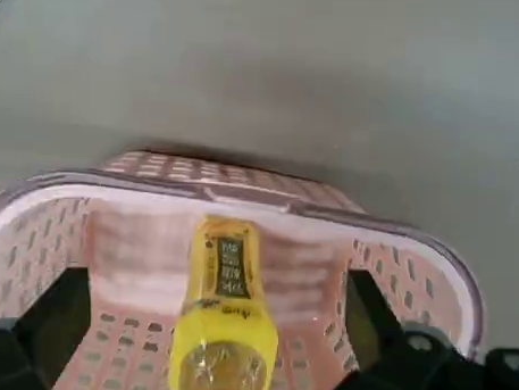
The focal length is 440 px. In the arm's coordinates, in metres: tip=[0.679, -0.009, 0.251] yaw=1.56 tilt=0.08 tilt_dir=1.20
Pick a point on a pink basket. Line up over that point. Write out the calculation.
Pink basket: pixel (122, 220)
Where the gripper would land: (219, 201)
Error right in the picture ≈ -0.089 m
Error up in the picture ≈ -0.068 m
Picture right, in the arm's axes = (cos(yaw), sin(yaw)) = (cos(1.56), sin(1.56)) = (0.011, 1.000)
Picture up, in the arm's axes = (-sin(yaw), cos(yaw)) = (-1.000, 0.011)
Move = error right * picture right + error up * picture up = -0.089 * (0.011, 1.000) + (-0.068) * (-1.000, 0.011) = (0.067, -0.090) m
Goal = tip + move = (0.679, -0.009) + (0.067, -0.090) = (0.746, -0.099) m
Distance to move = sqrt(0.067^2 + (-0.090)^2) = 0.112 m
Lined up to begin with (within 0.02 m)? 0.112 >= 0.02, so no
